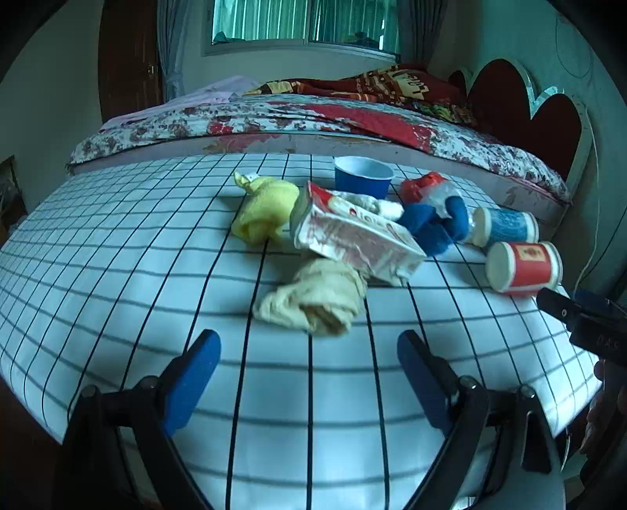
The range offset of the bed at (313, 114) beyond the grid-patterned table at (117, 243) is 24cm.
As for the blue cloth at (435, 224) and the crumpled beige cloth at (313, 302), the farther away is the blue cloth.
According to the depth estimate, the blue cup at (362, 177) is 26cm from the camera.
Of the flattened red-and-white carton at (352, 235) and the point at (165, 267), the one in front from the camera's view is the flattened red-and-white carton at (352, 235).
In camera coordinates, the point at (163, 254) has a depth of 22cm.
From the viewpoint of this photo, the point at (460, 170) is 50cm away.
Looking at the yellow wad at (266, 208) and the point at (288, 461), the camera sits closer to the point at (288, 461).
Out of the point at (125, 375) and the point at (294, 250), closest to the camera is the point at (125, 375).
